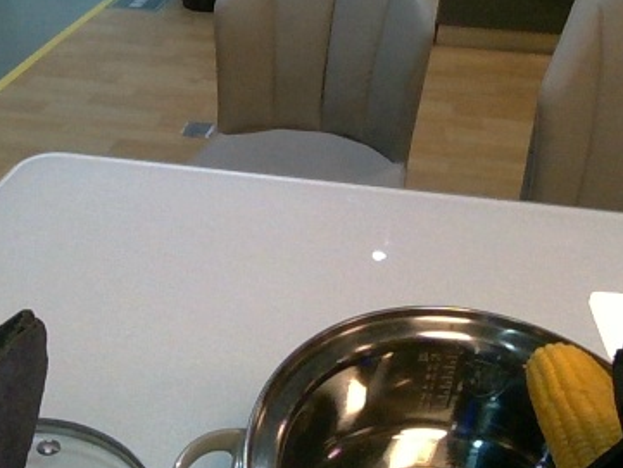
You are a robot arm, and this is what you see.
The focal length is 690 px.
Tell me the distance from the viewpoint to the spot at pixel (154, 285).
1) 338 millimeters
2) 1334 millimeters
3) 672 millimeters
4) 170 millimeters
3) 672 millimeters

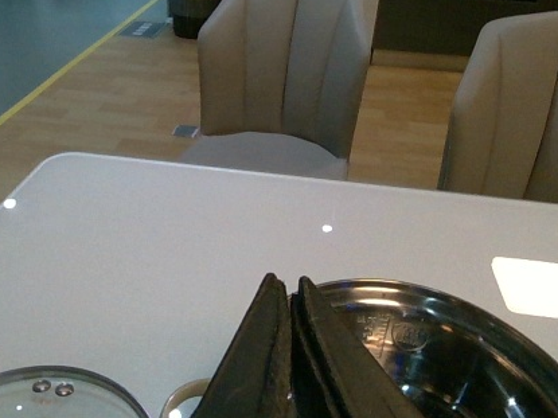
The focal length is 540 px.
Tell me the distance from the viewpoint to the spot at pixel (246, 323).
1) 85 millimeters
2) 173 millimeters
1) 85 millimeters

